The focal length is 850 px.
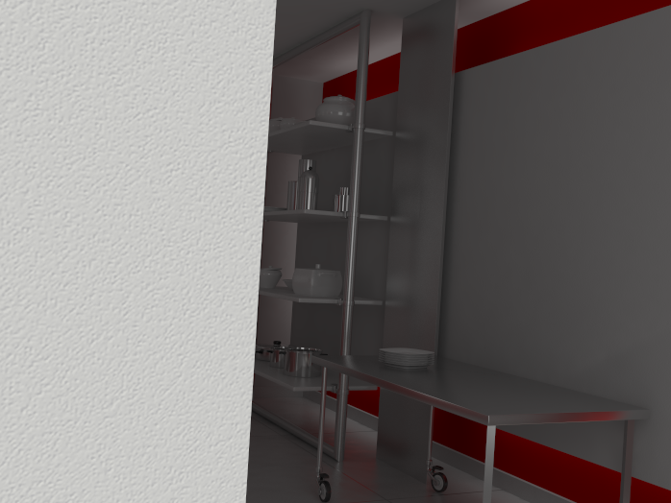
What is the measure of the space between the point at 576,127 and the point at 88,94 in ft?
10.3

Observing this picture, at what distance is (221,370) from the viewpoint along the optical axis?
0.80 meters

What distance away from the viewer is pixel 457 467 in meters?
4.83

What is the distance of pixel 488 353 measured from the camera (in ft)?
13.5

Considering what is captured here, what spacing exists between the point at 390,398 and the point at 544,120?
1.90m

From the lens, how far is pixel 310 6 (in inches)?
194

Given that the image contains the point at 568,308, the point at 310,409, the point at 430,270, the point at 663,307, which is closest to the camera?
the point at 663,307

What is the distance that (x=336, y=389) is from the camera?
192 inches

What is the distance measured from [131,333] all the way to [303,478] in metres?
3.88

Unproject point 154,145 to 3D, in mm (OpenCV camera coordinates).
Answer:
(-160, -94, 770)

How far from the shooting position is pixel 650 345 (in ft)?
10.3

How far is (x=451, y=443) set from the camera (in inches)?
195

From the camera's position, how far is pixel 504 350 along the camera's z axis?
4.00 m

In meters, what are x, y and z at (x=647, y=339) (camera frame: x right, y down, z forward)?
(1.18, 0.33, 3.15)

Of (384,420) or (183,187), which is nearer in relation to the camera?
(183,187)

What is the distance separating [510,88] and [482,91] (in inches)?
10.0

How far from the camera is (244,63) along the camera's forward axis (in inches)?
31.5

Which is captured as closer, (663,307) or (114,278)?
(114,278)

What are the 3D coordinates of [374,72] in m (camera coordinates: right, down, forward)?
(0.28, -1.30, 6.20)

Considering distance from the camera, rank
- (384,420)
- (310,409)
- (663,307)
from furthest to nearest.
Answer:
(310,409) → (384,420) → (663,307)

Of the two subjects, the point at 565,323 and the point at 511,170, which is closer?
the point at 565,323

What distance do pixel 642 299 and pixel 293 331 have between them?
3.69 meters

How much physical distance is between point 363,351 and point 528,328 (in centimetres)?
173
